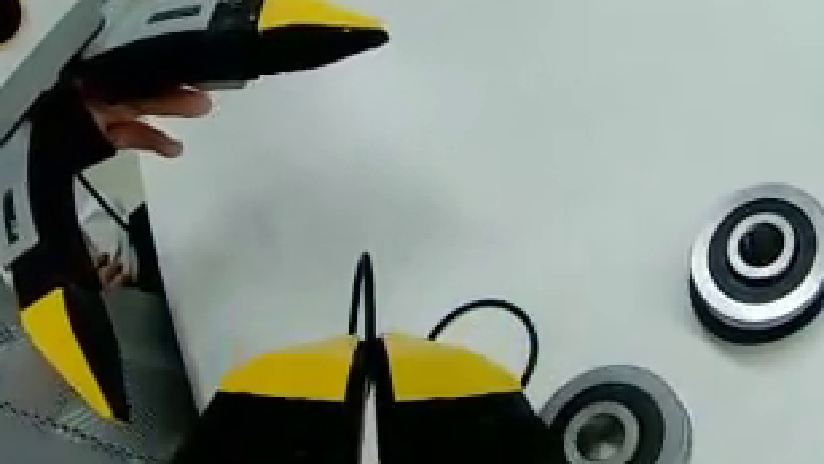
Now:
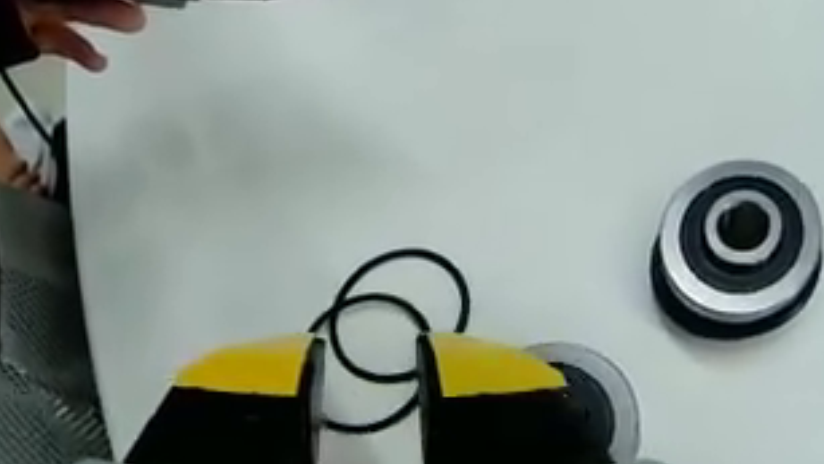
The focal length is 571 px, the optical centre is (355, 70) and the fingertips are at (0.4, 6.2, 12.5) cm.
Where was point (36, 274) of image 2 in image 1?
[143, 361]
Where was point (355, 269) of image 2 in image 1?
[435, 325]
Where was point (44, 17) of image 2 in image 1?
[116, 116]
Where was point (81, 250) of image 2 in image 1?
[183, 331]
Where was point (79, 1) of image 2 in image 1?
[146, 97]
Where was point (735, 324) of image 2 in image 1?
[763, 329]
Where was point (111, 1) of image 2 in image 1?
[177, 92]
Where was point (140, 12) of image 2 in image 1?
[205, 98]
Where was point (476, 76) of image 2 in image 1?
[520, 129]
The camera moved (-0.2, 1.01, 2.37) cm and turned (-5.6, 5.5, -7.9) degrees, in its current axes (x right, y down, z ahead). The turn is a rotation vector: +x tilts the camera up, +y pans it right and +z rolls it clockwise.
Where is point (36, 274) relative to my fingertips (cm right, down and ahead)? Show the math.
In image 1: (143, 361)
Lens distortion: too large to triangulate
Depth by eye: about 23.8 cm
Right of the camera: about -15.8 cm
Down from the camera: about 10.1 cm
Offset = (right, down, depth) - fingertips = (-15.8, 10.1, 23.8) - (0.4, 6.2, 12.5) = (-16.2, 3.9, 11.3) cm
Would closing now pinch that exact spot? no
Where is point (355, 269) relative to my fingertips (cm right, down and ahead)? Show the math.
In image 1: (435, 325)
Lens distortion: too large to triangulate
Depth by eye: about 17.3 cm
Right of the camera: about 0.0 cm
Down from the camera: about 6.3 cm
Offset = (right, down, depth) - fingertips = (0.0, 6.3, 17.3) - (0.4, 6.2, 12.5) = (-0.4, 0.1, 4.8) cm
Would closing now pinch that exact spot? no
